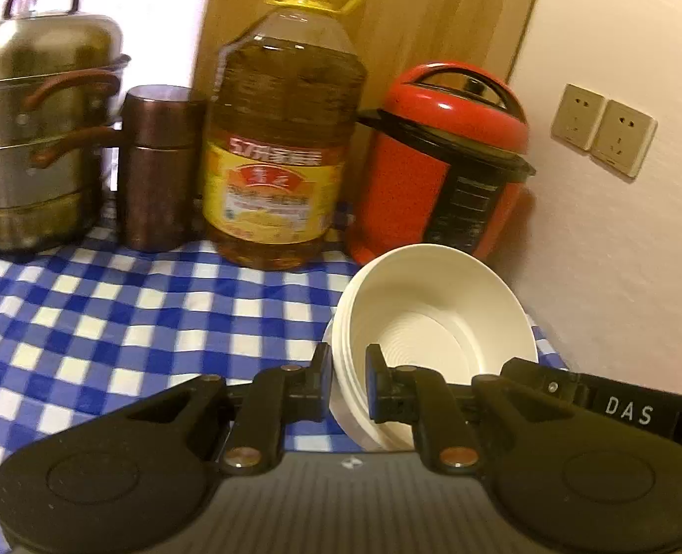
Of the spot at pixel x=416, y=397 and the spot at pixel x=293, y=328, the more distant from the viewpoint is the spot at pixel x=293, y=328.
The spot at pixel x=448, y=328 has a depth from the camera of 9 in.
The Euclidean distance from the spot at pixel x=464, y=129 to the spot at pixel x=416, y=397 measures 14 in.
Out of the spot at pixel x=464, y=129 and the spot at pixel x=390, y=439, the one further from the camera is the spot at pixel x=464, y=129.
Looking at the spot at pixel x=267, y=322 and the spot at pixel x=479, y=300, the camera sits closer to the spot at pixel x=479, y=300.
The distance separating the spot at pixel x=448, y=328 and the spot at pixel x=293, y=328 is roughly 8 in.
